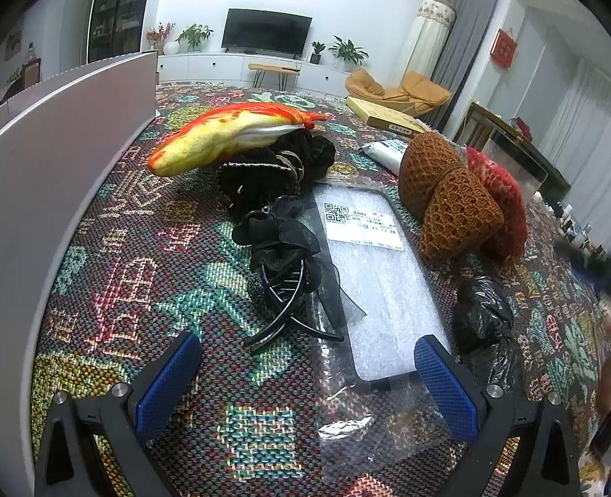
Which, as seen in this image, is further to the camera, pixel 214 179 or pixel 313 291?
pixel 214 179

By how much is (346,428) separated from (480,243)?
17.8cm

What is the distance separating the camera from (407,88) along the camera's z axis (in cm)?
207.6

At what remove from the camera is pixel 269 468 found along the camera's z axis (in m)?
0.08

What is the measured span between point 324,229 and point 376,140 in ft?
0.94

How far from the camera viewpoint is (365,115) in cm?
44.2

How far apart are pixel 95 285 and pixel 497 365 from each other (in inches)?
9.81

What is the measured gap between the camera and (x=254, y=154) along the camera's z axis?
6.60 inches

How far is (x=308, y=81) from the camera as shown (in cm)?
243.6

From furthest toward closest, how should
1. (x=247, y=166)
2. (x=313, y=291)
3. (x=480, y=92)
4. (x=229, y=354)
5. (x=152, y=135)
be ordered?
1. (x=480, y=92)
2. (x=152, y=135)
3. (x=247, y=166)
4. (x=313, y=291)
5. (x=229, y=354)

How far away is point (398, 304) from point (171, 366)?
13.4 centimetres

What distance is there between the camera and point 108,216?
0.506 feet

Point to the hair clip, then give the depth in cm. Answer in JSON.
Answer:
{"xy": [283, 268], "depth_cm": 12.9}

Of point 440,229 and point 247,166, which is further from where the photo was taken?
point 440,229

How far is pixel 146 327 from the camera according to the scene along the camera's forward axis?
11.3cm

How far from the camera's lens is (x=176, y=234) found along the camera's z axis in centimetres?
15.9

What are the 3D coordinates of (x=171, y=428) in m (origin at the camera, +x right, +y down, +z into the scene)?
(-0.062, 0.082, 0.082)

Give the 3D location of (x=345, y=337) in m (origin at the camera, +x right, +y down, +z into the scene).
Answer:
(0.022, 0.048, 0.131)
